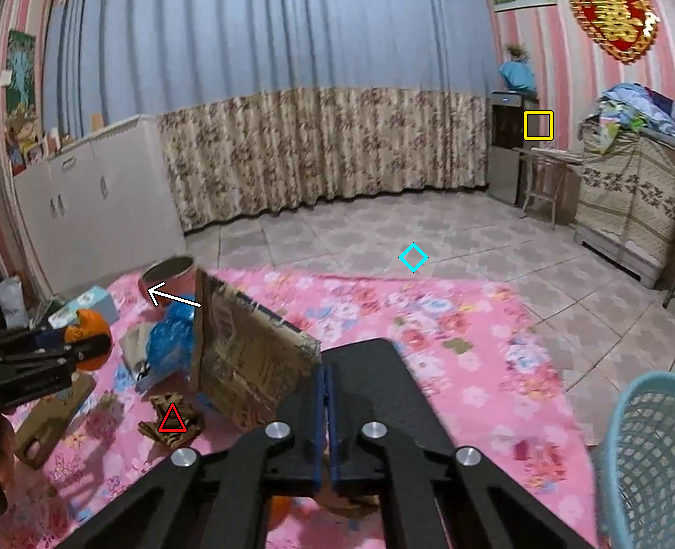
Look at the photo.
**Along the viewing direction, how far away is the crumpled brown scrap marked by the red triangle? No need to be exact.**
0.2 meters.

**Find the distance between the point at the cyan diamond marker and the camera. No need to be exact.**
It's about 1.5 meters away.

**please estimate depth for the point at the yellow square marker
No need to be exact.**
I'd estimate 2.0 meters.

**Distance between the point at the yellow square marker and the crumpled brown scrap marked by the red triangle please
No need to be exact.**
approx 3.0 meters

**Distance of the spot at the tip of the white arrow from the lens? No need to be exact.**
Looks like 0.3 meters.

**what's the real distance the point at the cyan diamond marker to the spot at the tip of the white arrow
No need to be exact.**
Around 1.4 meters, point to point.

